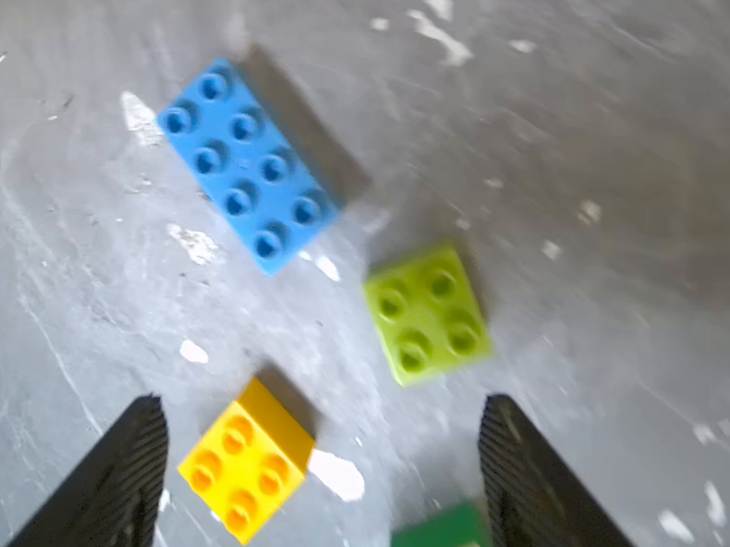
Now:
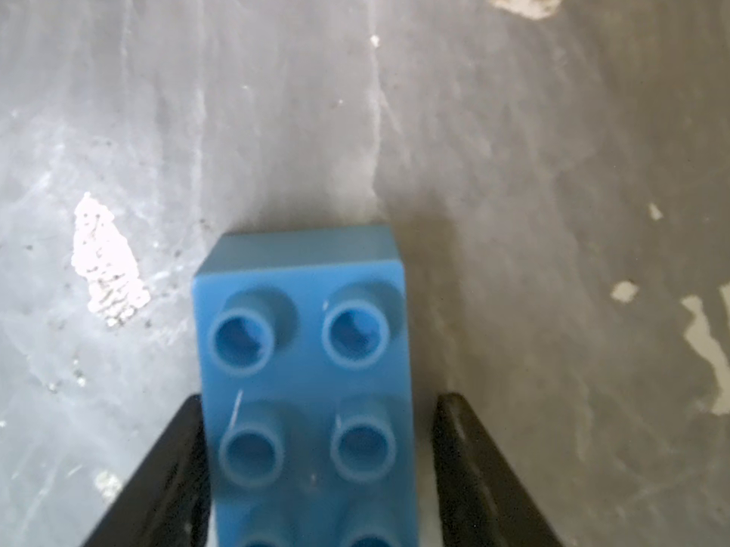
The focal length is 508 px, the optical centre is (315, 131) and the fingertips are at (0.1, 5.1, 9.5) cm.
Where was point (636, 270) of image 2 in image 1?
[380, 10]
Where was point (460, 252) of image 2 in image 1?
[294, 41]
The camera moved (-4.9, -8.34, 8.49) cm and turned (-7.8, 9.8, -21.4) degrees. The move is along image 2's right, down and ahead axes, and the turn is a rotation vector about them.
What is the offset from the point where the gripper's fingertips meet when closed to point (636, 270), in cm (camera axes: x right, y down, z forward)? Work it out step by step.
Same point in image 1: (380, 10)
Lens distortion: small, but non-square pixels can throw off triangulation
Depth: about 9.5 cm
Right of the camera: about 6.0 cm
Down from the camera: about 2.4 cm
From the fingertips = (right, down, depth) - fingertips = (6.0, 2.4, 9.5) - (0.1, 5.1, 9.5) = (5.9, -2.7, 0.0) cm
Would closing now pinch that exact spot? no
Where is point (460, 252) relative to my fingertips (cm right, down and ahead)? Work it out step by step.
Same point in image 1: (294, 41)
Lens distortion: small
Corrected for the turn = (294, 41) rotated by (7.8, -9.8, 21.4) degrees = (255, -51)
Shift in y = -51 - 252 = -303 px
Pixels from centre = -51 - 131 = -182 px
Depth = (focal length * move down - pixels from centre * move ahead) / shift = (508 * (-8.34) - (-182) * 8.49) / (-303) = (-4236.72 - (-1545.18)) / (-303) = -2691.54 / (-303) = 8.9 cm
Right of the camera = (x - centre x) * depth / focal length = (460 - 315) * 8.9 / 508 = 2.5 cm
Down from the camera = (y - centre y) * depth / focal length = (252 - 131) * 8.9 / 508 = 2.1 cm
From the fingertips = (right, down, depth) - fingertips = (2.5, 2.1, 8.9) - (0.1, 5.1, 9.5) = (2.4, -3.0, -0.6) cm
Would closing now pinch that exact spot? no
